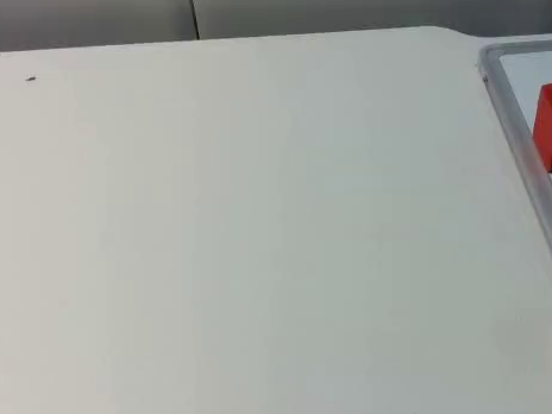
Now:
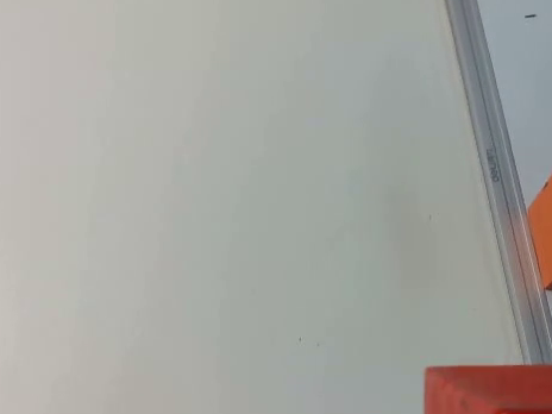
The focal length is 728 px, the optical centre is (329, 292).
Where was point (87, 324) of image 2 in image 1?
[235, 401]
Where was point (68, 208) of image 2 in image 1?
[221, 317]
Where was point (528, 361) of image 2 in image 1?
out of view
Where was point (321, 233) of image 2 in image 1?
[428, 330]
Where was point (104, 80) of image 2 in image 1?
[249, 228]
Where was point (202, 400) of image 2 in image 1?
out of view
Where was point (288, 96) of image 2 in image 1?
[394, 234]
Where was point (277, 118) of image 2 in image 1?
[386, 249]
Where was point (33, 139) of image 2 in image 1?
[195, 270]
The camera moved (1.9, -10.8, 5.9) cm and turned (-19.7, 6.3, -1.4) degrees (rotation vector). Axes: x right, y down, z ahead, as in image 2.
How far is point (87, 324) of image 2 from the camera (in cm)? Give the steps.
Match in image 1: (235, 401)
Lens distortion: small
Corrected for the turn = (235, 401) rotated by (19.7, -6.3, 1.4) degrees = (151, 144)
Shift in y = 144 − 324 = -180 px
Pixels from centre = 144 − 292 = -148 px
Depth = (focal length × move down − pixels from centre × move ahead) ÷ shift = (728 × (-10.8) − (-148) × 5.9) ÷ (-180) = (-7862.4 − (-873.2)) ÷ (-180) = -6989.2 ÷ (-180) = 38.8 cm
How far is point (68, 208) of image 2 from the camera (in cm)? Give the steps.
Match in image 1: (221, 317)
Lens distortion: small
Corrected for the turn = (221, 317) rotated by (19.7, -6.3, 1.4) degrees = (132, 52)
Shift in y = 52 − 208 = -156 px
Pixels from centre = 52 − 292 = -240 px
Depth = (focal length × move down − pixels from centre × move ahead) ÷ shift = (728 × (-10.8) − (-240) × 5.9) ÷ (-156) = (-7862.4 − (-1416)) ÷ (-156) = -6446.4 ÷ (-156) = 41.3 cm
